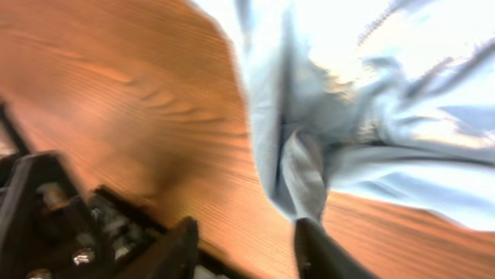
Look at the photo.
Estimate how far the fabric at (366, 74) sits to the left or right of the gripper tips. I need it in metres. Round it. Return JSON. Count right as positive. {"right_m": 0.10}
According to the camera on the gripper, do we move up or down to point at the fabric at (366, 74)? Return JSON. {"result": "up"}
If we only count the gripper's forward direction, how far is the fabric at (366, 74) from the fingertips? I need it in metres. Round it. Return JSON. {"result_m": 0.14}
